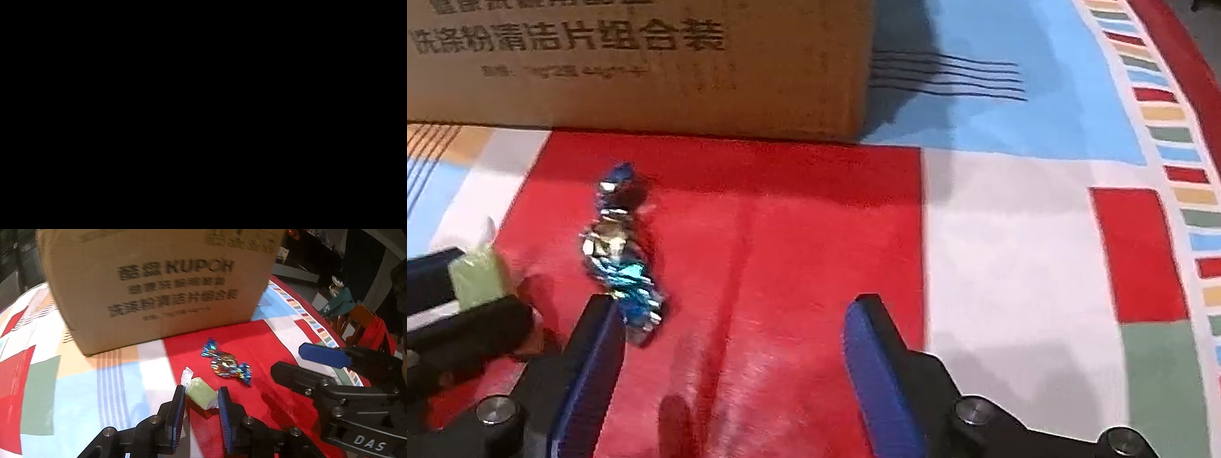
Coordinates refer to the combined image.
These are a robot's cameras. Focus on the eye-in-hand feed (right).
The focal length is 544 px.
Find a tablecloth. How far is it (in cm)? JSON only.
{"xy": [1008, 258], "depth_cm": 16.9}
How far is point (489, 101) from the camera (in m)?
0.22
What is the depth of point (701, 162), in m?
0.21
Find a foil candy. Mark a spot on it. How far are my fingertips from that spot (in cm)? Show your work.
Where the fingertips would meet: at (739, 309), depth ≈ 12.9 cm
Foil candy: at (622, 249), depth ≈ 17.0 cm
Forward = object depth − fingertip depth = 17.0 − 12.9 = 4.1 cm
Right of the fingertips ≈ -3.7 cm
Down from the fingertips ≈ -0.8 cm
Distance = √(forward² + right² + down²) = √(4.1² + (-3.7)² + (-0.8)²) = 5.6 cm
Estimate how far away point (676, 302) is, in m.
0.17
